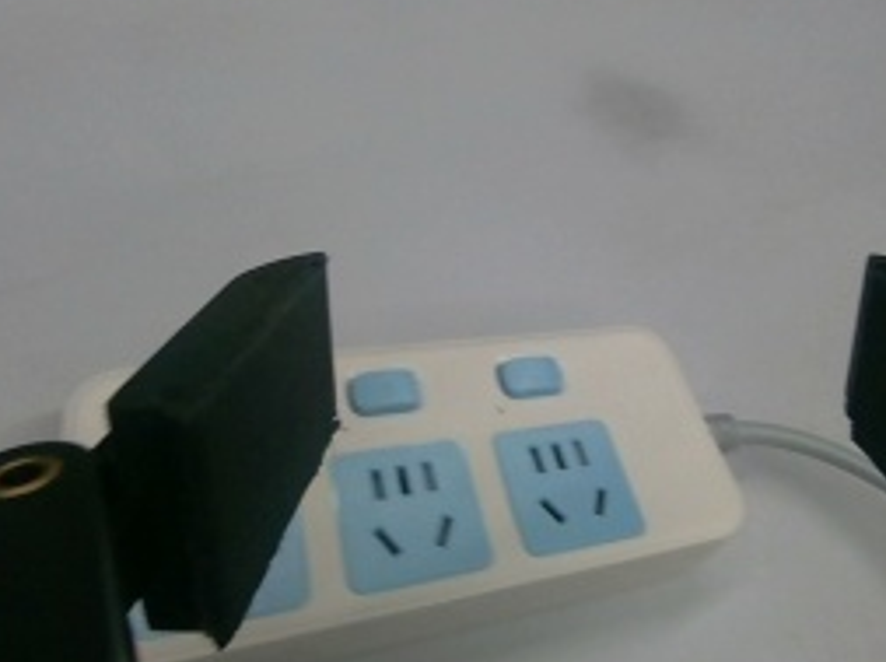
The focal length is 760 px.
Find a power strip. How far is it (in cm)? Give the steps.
Position in the image: (523, 488)
Edges: (384, 352), (452, 627)
Apparent size = √((452 - 384)² + (627 - 352)²) = 283 px
True size ≈ 7.1 cm
Depth = focal length · true size / apparent size = 760 · 7.1 / 283 = 19.1 cm
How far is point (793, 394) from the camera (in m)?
0.284
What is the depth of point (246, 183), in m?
0.278
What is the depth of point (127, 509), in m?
0.067
